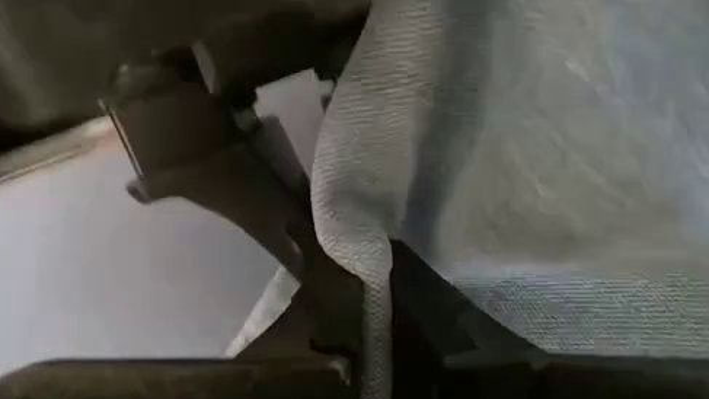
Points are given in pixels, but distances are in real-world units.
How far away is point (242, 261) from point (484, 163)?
78 mm

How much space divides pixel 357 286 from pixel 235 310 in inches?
2.94

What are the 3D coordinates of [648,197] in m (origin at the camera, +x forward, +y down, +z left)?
(0.131, -0.001, -0.078)

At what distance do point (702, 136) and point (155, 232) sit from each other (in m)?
0.163

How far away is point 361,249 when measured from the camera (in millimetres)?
95

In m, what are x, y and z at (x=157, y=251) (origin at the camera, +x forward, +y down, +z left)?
(0.153, 0.017, 0.066)

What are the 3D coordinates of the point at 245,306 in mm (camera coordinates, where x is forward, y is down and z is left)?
(144, 33, 34)

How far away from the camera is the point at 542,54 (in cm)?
12.5

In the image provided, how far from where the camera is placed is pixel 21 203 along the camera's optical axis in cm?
16.8

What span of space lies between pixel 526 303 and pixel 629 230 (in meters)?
0.034

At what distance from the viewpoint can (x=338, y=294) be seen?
7.6 cm

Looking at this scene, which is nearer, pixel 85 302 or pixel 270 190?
pixel 270 190

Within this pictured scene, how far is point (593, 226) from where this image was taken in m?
0.133

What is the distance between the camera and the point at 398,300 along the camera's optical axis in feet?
0.256

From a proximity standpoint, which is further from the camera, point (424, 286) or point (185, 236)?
point (185, 236)

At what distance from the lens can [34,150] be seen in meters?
0.094

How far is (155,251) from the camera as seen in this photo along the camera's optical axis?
0.153 metres

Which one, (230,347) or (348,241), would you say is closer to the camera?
(348,241)

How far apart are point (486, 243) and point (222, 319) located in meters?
0.082

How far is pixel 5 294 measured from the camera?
0.158m
